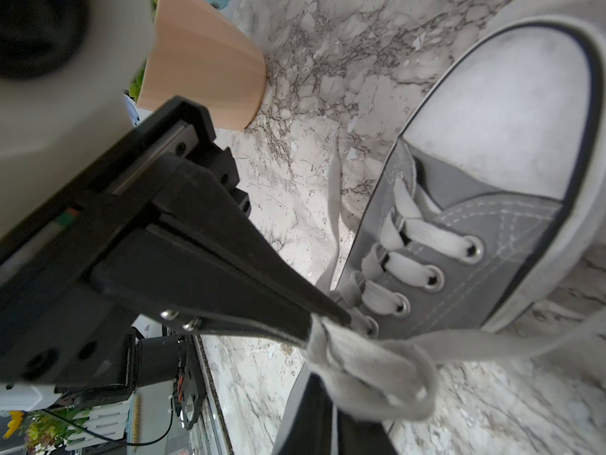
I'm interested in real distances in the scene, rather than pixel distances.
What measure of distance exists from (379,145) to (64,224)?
0.164 meters

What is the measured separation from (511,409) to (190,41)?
361mm

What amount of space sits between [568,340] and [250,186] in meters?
0.316

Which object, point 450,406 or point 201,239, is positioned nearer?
point 201,239

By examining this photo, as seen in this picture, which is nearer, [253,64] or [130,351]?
[253,64]

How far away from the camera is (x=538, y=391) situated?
95mm

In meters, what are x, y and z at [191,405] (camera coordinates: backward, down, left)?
(-0.371, 0.230, 0.152)

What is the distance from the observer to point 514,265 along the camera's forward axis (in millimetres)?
80

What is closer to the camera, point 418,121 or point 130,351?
point 418,121

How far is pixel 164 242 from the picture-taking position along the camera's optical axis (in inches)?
3.21

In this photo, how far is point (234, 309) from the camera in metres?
0.085

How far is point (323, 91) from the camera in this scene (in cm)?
23.7

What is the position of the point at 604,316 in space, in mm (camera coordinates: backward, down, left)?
(-82, 30, -110)

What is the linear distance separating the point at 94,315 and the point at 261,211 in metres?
0.227

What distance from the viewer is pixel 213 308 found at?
0.083 metres

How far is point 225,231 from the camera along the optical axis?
0.289ft

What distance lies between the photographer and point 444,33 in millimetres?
146

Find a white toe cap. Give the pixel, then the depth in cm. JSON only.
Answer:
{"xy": [513, 129], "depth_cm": 7.7}
